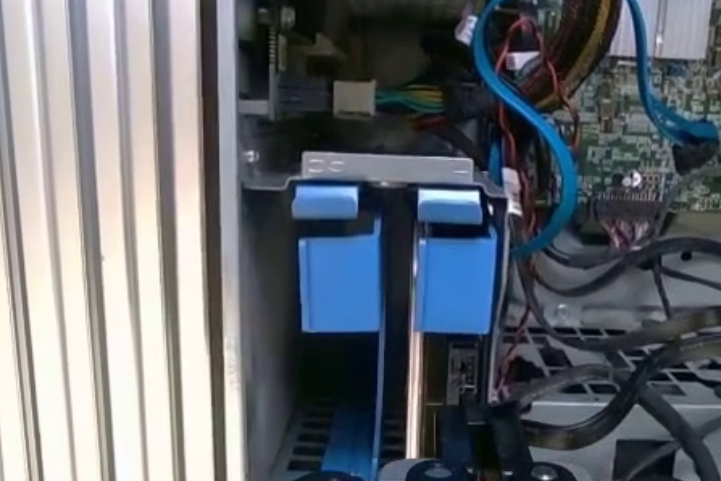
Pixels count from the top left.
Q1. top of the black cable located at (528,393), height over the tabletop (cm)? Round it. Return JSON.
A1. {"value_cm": 9}

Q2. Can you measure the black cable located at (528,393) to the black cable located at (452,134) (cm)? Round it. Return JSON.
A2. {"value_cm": 11}

